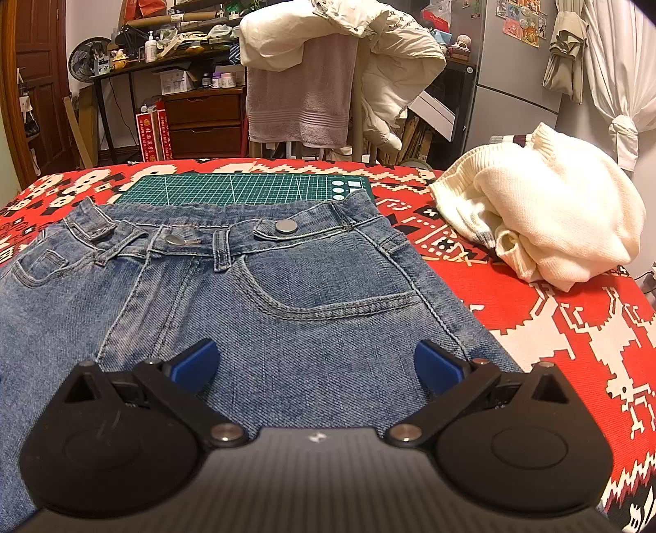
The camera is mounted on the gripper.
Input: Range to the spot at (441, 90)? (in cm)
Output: 124.2
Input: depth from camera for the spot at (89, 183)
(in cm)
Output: 35.6
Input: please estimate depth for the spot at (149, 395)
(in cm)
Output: 6.8
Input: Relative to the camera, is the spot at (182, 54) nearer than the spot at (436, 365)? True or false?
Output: false
